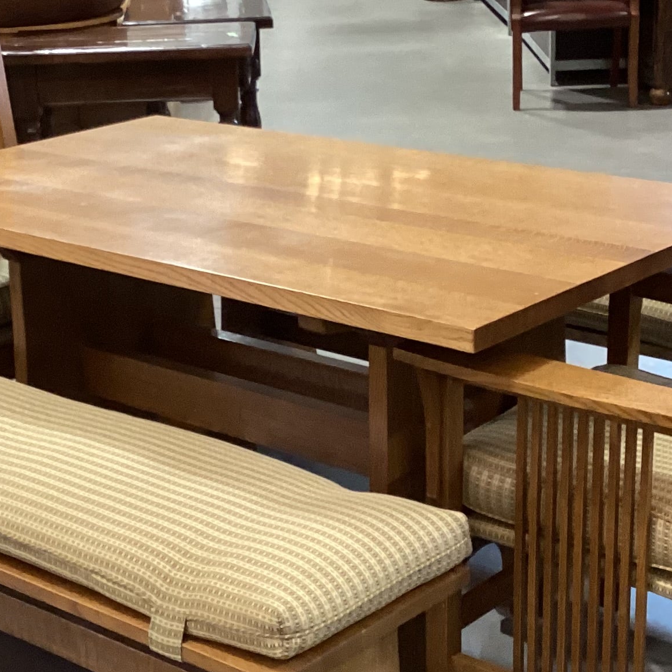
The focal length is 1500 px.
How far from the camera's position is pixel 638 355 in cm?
262

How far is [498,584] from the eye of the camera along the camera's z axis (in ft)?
7.65

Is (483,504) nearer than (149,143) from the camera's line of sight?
Yes

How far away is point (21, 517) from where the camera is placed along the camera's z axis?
196cm

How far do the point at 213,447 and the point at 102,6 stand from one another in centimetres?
274

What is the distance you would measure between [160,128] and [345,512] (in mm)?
1562

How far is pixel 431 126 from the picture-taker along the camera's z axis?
6631mm

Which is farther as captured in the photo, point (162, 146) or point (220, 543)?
point (162, 146)

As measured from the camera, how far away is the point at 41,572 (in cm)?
196

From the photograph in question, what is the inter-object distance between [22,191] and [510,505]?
1.13 m

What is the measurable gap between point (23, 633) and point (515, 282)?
2.79 ft

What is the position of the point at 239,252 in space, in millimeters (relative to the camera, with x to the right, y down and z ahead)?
(-146, -127, 2268)

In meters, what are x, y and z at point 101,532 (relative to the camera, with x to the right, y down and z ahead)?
(-0.30, 0.25, 1.89)

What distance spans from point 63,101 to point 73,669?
7.30 ft

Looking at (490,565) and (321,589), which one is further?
(490,565)

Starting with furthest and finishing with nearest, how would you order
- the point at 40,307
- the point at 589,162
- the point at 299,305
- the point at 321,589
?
the point at 589,162 > the point at 40,307 > the point at 299,305 > the point at 321,589

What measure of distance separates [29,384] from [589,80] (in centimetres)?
528

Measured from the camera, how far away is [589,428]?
2.03 meters

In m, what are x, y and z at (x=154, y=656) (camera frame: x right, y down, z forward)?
(-0.24, 0.42, 1.95)

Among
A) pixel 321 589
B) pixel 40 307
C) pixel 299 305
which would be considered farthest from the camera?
pixel 40 307

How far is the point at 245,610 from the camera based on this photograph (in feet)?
5.61

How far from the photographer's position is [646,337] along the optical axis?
2757 millimetres

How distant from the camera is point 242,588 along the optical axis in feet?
5.69
